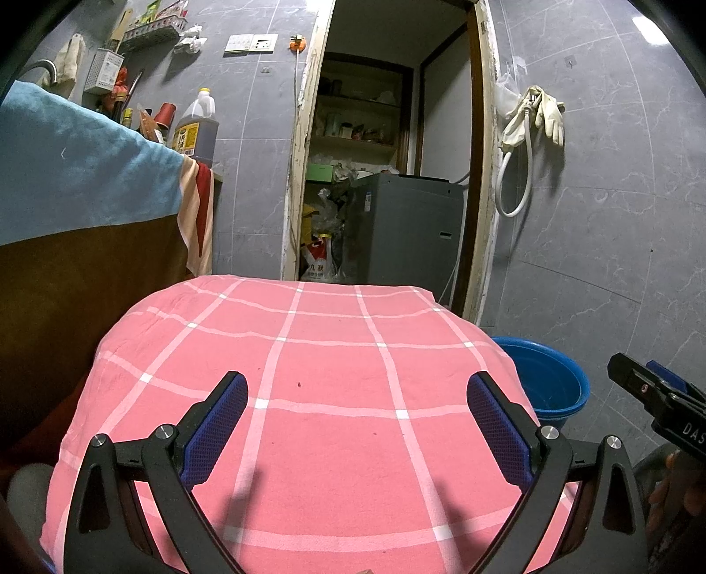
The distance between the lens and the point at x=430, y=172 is 1.691 m.
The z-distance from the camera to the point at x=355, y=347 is 0.278 m.
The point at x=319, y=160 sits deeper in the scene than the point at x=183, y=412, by 1.725 m.
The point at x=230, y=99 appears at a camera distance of 0.610 m.
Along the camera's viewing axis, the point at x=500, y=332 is 1.006 m out.
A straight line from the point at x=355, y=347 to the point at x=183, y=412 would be 0.179 m long.
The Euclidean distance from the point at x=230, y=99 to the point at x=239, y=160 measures 0.225 m.
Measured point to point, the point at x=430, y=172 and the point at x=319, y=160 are 0.840 m apart.
